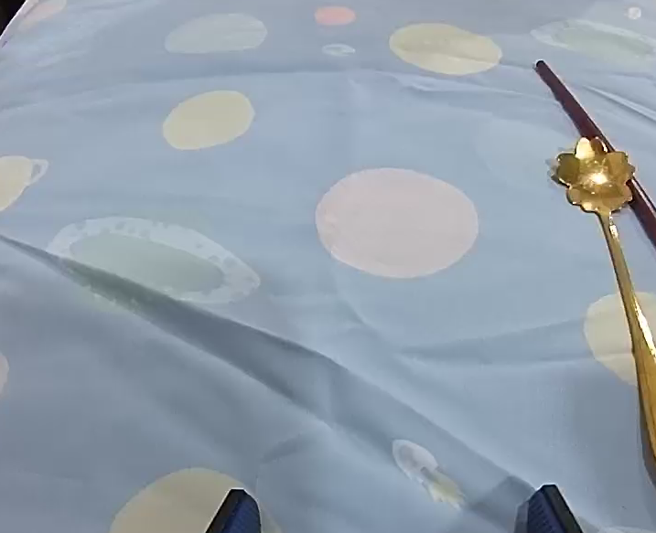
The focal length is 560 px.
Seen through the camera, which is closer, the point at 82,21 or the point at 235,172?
the point at 235,172

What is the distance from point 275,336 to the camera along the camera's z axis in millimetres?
146

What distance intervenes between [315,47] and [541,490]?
0.199 meters

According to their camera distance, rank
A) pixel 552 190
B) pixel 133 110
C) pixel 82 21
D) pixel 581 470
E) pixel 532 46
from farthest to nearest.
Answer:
pixel 82 21 → pixel 532 46 → pixel 133 110 → pixel 552 190 → pixel 581 470

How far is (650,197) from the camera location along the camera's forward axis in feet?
0.574

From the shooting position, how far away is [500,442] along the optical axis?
125 mm

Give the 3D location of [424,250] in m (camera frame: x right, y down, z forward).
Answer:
(0.028, -0.005, 0.162)

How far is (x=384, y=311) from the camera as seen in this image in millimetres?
149

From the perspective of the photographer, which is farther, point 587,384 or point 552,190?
point 552,190

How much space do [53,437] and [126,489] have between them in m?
0.027

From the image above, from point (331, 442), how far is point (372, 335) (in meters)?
0.031

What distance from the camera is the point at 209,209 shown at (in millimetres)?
176

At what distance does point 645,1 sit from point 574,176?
204mm

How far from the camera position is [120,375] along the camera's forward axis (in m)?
0.141

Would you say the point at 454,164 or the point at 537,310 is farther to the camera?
the point at 454,164

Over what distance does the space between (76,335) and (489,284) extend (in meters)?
0.119

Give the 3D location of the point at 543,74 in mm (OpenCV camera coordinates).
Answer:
(89, -85, 219)

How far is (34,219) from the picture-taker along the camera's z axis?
0.180 meters

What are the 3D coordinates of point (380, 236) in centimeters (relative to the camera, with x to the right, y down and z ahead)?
(1.5, -0.9, 16.6)

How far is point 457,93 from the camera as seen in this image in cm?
21.0

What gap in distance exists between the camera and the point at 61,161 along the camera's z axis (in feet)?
0.652

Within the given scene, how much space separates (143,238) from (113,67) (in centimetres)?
11.7

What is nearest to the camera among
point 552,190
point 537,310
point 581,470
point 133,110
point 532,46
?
point 581,470
